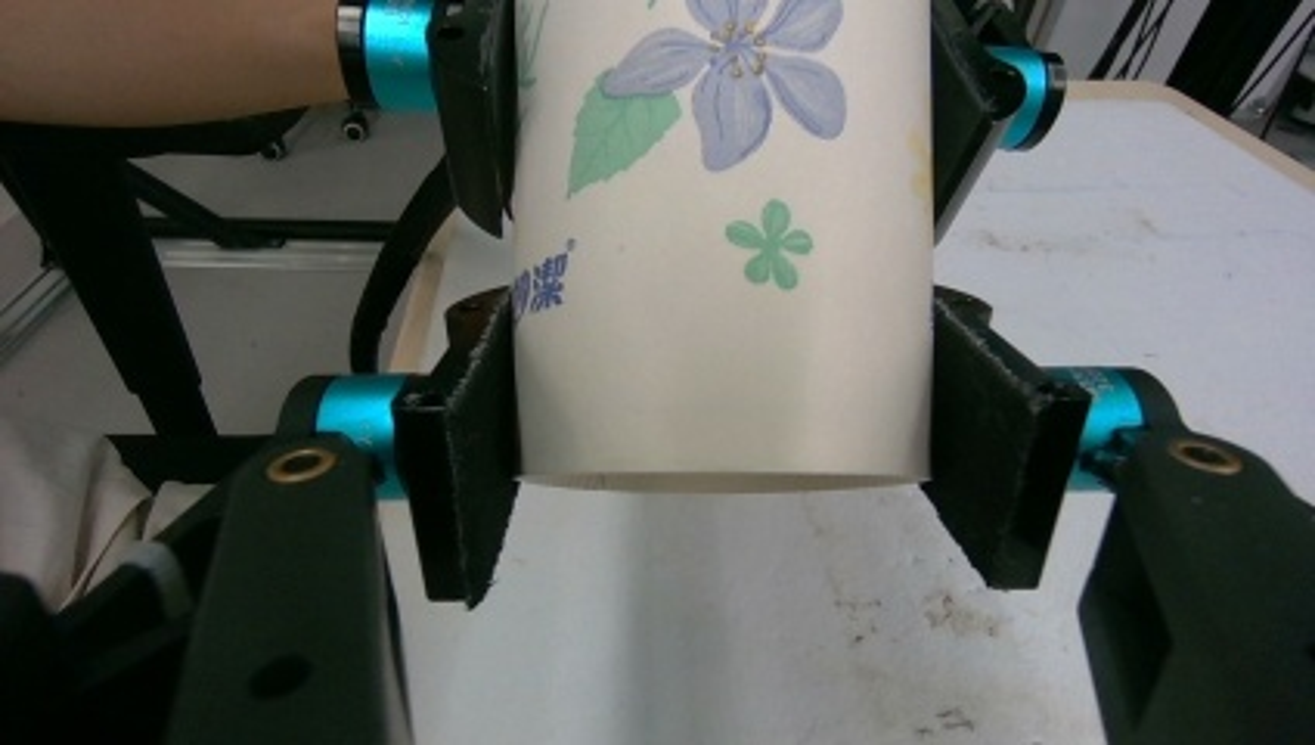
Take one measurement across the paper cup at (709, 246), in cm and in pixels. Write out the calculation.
Actual size ≈ 5.5 cm
Opposite edges: (516, 246), (928, 246)
Size in the image = 928 − 516 = 412 px
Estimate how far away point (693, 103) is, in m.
0.08
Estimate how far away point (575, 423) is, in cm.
8.3
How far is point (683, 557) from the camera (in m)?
0.21
